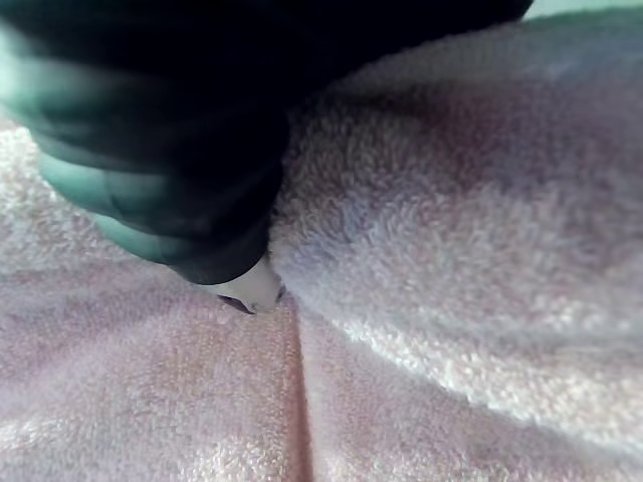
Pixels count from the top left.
* **sensor-to-pixel (109, 436) distance:** 9 centimeters.
* **camera-to-pixel (78, 446) distance:** 9 centimeters.
* **pixel (445, 245)/pixel (225, 392) farther from lens:** Pixel (225, 392).
* **pixel (36, 302) camera distance:** 9 centimeters.
* **pixel (452, 462) z distance from camera:** 8 centimeters.
* **distance pixel (78, 446) to pixel (445, 245):** 12 centimeters.
* **depth at pixel (238, 347):** 10 centimeters.
